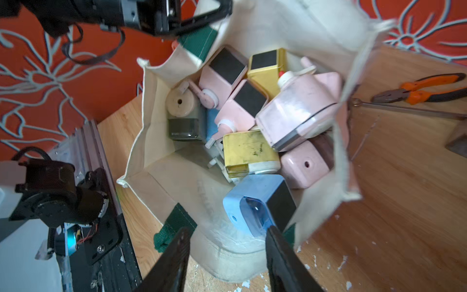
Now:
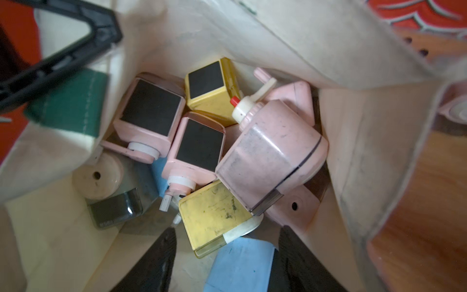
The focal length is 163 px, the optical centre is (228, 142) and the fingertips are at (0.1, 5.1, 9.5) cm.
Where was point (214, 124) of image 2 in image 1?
[262, 91]
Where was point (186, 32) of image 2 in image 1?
[261, 24]
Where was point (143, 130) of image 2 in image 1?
[219, 76]
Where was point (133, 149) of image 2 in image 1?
[205, 93]
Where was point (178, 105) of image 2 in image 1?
[242, 70]
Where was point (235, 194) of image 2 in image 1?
[266, 133]
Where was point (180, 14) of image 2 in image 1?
[261, 12]
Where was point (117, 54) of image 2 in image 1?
[226, 22]
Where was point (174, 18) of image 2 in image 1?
[256, 13]
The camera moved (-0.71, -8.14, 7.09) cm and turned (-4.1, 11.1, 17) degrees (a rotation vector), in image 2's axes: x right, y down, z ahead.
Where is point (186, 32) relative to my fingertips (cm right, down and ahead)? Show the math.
Match in image 1: (261, 24)
Lens distortion: small, but non-square pixels can throw off triangulation
Estimated depth ≈ 15.7 cm
Right of the camera ≈ -4.0 cm
Down from the camera ≈ -9.9 cm
Offset = (right, down, depth) - fingertips = (-4.0, -9.9, 15.7) - (0.1, 5.1, 9.5) = (-4.1, -15.0, 6.2) cm
Between the fingers? no
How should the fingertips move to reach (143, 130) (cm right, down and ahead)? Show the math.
Match in image 1: (219, 76)
Lens distortion: small, but non-square pixels can throw off triangulation
Estimated depth ≈ 15.8 cm
Right of the camera = (x - centre x) · depth / focal length = (143 - 228) · 15.8 / 163 = -8.2 cm
Down from the camera = (y - centre y) · depth / focal length = (130 - 142) · 15.8 / 163 = -1.2 cm
Offset = (right, down, depth) - fingertips = (-8.2, -1.2, 15.8) - (0.1, 5.1, 9.5) = (-8.3, -6.3, 6.3) cm
Between the fingers? no
